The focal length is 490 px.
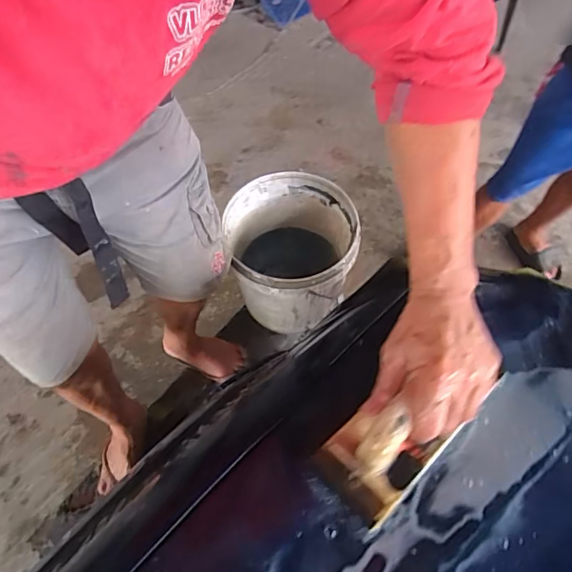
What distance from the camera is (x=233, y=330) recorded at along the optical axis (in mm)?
1362

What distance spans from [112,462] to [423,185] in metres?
1.004

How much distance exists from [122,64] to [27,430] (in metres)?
1.780

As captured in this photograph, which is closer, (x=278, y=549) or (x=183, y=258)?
(x=278, y=549)

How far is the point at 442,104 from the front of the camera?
1.348 ft

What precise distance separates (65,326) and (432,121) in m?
0.573

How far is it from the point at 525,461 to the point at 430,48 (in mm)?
387

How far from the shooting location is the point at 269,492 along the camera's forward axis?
0.709 m

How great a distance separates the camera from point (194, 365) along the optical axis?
4.105 feet

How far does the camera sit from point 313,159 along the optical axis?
239.1cm

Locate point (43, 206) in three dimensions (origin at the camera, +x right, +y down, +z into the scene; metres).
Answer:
(-0.281, -0.092, 0.570)

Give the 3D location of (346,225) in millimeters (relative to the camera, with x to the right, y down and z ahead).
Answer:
(152, -152, 1236)

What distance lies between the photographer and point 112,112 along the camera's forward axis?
0.355 metres

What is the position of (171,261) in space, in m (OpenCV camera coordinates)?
(-0.178, -0.038, 0.762)

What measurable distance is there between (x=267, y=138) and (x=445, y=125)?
2186mm

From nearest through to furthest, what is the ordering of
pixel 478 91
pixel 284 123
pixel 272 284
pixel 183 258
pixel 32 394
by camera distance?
1. pixel 478 91
2. pixel 183 258
3. pixel 272 284
4. pixel 32 394
5. pixel 284 123

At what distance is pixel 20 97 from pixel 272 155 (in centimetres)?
221.1

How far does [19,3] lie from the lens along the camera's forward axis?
229 millimetres

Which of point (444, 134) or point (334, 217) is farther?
point (334, 217)

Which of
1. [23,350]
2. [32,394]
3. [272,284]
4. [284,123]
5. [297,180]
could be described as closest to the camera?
[23,350]

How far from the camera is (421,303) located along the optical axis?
0.451m

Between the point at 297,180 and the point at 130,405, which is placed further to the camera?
the point at 297,180

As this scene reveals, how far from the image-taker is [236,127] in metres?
2.523
